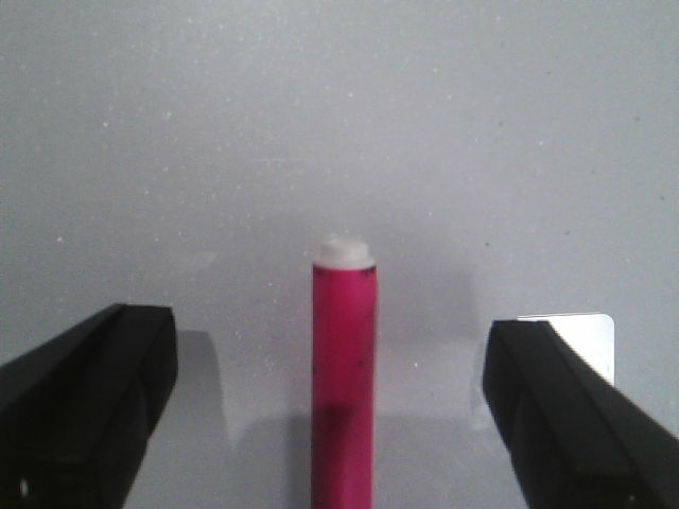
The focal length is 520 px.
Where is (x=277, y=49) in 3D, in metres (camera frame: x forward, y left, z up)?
(0.137, 0.017, 0.048)

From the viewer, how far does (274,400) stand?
0.469ft

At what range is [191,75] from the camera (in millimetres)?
137

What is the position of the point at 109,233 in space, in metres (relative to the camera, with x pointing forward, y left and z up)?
(0.139, 0.061, -0.001)

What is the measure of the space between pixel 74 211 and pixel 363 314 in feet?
0.265

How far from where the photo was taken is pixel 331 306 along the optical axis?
129 millimetres

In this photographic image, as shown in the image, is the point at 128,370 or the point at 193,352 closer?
the point at 128,370

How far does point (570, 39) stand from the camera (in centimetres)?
13.8

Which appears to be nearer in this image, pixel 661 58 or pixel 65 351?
pixel 65 351

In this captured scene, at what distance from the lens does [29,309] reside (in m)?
0.140

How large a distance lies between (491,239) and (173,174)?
87 mm

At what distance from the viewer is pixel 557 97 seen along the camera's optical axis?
0.456 feet

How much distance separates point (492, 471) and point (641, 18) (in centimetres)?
12.9

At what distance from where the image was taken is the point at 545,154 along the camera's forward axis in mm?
140

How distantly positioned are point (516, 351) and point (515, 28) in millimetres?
87

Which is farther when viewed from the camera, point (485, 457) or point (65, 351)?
point (485, 457)

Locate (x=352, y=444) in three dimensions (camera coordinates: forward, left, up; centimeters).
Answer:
(13.1, -0.3, -5.4)

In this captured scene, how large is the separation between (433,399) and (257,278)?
0.193ft

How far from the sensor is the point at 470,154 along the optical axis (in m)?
0.140

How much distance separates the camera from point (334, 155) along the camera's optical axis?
13.9 centimetres

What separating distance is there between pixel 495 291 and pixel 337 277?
1.79 inches
